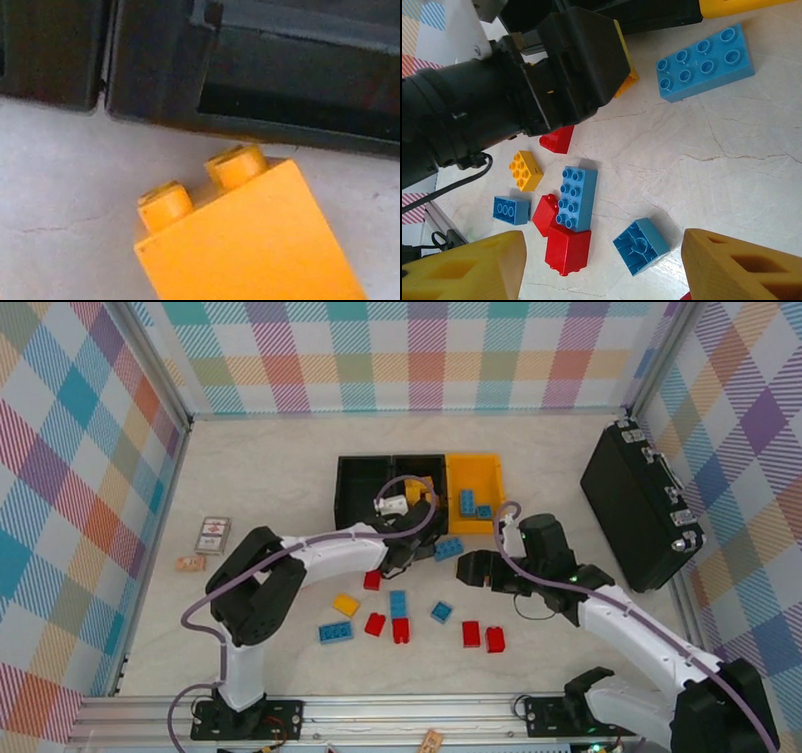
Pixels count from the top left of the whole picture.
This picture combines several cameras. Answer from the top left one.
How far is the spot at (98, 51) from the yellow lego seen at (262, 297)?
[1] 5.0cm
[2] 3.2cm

1

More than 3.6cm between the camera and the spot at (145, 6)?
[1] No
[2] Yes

2

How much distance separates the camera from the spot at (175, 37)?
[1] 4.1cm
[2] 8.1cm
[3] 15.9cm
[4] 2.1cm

2

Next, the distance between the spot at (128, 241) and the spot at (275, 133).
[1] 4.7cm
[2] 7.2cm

1

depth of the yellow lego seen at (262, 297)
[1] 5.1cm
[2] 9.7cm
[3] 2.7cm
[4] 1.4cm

2

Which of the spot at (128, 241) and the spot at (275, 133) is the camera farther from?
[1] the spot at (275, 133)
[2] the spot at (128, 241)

2

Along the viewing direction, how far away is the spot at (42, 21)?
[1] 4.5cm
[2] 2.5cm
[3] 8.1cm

3

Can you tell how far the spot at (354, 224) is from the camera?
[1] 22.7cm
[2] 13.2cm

2

